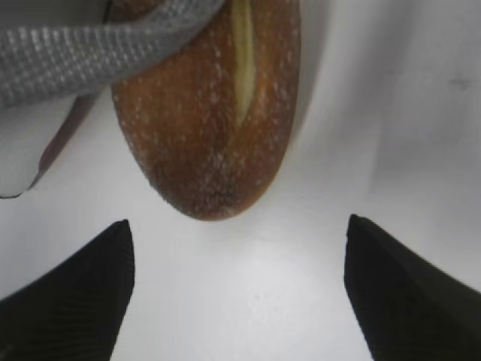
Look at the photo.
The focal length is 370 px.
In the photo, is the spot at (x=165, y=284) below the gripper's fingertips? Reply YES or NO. YES.
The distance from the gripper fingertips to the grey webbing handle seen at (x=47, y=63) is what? Something like 75 millimetres.
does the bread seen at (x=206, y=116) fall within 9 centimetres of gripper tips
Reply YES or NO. YES
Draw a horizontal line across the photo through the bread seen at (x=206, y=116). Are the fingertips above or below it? In the photo, the fingertips are below the bread seen at (x=206, y=116).
